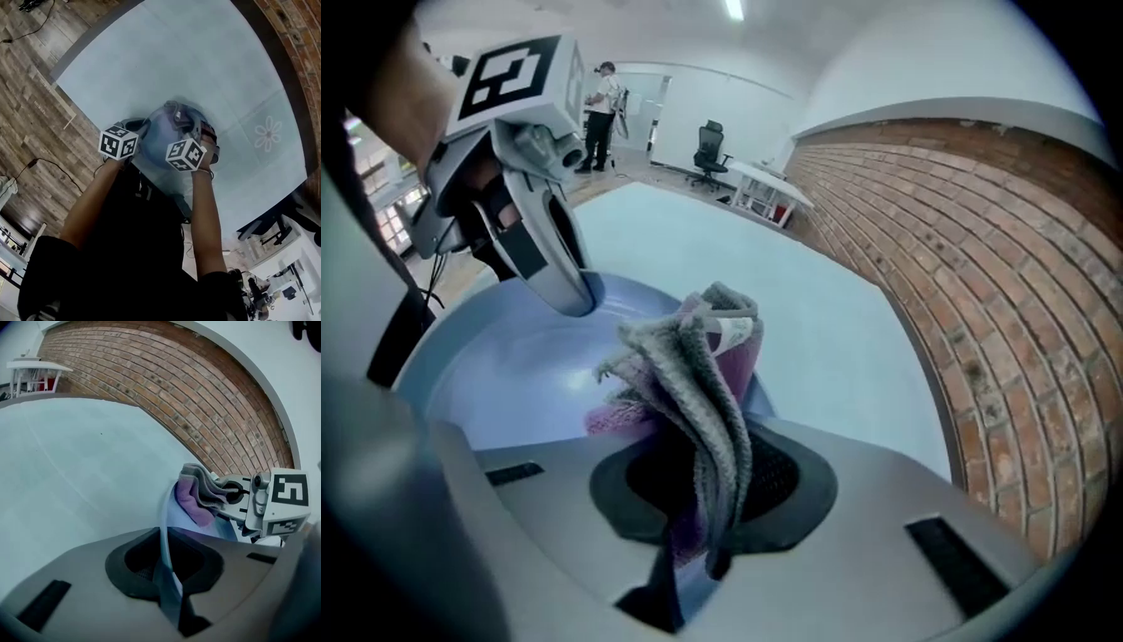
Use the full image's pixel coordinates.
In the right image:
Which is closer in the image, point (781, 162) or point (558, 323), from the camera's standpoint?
point (558, 323)

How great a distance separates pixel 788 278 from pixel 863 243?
27.05 inches

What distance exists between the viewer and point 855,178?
0.79 meters

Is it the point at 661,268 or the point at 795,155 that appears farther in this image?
the point at 795,155

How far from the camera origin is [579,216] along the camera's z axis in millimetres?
215

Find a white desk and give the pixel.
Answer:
(766, 187)

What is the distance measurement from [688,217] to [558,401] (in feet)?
1.02

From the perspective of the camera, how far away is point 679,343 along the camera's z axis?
0.258ft

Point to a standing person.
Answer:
(602, 96)

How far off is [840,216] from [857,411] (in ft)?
3.62

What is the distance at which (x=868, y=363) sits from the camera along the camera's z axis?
21.4 cm

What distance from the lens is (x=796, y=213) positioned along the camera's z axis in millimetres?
1532

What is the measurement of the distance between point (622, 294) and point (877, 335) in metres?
0.36

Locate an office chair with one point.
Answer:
[712, 149]

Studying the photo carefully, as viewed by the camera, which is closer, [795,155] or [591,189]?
[591,189]

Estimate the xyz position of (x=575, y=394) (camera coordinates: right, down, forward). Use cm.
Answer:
(-9.4, 4.9, 9.9)

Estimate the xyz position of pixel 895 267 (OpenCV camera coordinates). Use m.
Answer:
(0.577, -0.169, 0.489)

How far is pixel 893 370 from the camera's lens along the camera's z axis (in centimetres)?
22.5

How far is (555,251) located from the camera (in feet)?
0.27

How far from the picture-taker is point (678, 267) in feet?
0.69
